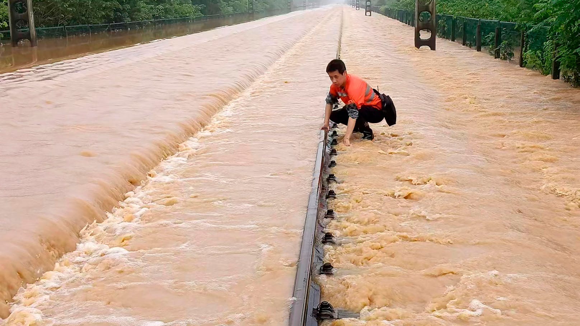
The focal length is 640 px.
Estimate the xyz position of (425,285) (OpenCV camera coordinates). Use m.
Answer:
(0.87, 0.79, 4.09)

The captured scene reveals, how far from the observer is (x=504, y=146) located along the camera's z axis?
794cm

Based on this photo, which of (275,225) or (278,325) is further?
(275,225)

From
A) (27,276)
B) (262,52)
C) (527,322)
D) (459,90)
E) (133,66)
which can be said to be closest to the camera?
(527,322)

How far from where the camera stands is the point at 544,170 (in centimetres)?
675

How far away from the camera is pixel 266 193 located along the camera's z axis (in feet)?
20.1

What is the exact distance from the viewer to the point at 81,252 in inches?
188

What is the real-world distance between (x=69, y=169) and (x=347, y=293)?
387 cm

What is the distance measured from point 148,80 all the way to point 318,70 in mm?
4956

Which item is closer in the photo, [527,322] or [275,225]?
[527,322]

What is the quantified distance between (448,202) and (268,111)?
5611mm

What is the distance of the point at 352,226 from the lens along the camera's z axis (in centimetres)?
503

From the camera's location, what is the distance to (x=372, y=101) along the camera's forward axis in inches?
301

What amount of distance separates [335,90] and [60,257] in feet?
12.4

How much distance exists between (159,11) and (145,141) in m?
40.2

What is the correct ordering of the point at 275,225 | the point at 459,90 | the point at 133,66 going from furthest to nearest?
the point at 133,66 → the point at 459,90 → the point at 275,225

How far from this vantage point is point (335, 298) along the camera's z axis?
12.9ft

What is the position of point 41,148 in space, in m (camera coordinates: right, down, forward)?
(-3.01, -0.18, 7.69)

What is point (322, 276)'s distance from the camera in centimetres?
421

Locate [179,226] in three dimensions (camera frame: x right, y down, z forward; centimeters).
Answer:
(-91, 53, 525)

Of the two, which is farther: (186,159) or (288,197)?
(186,159)

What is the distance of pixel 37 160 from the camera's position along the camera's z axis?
7.07 meters

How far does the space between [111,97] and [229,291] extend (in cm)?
849
